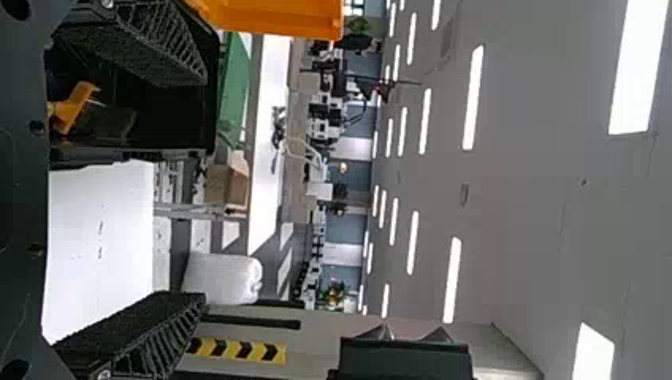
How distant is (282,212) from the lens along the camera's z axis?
687.3 centimetres

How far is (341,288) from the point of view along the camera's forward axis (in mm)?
11318

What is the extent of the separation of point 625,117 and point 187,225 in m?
2.88

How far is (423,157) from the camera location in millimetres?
6607

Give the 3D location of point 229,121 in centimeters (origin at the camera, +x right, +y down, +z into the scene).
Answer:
(-79.5, -50.1, 254.8)

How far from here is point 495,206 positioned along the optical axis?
11.471 ft

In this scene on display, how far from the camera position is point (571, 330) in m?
2.25

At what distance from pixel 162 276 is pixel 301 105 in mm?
6130

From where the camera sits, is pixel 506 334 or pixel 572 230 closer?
pixel 572 230

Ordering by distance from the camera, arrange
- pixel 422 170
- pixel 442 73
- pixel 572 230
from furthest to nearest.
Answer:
pixel 422 170, pixel 442 73, pixel 572 230

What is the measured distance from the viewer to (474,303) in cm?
374.5

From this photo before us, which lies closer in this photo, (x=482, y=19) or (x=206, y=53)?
(x=206, y=53)

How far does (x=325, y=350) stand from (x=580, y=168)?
2270 millimetres

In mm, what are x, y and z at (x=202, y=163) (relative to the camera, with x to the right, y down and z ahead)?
(-1075, -197, 2752)

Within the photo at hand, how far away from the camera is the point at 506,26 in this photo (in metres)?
3.66

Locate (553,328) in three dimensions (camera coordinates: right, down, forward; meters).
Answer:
(1.541, 0.995, 2.411)

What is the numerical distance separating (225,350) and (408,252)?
16.653 ft

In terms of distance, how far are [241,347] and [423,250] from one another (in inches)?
161.11

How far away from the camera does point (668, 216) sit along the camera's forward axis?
1660 millimetres

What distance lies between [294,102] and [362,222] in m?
5.61

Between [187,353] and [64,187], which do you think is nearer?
[64,187]

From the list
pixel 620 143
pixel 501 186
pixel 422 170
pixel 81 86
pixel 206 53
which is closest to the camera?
pixel 81 86

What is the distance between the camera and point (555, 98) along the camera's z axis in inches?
105.24
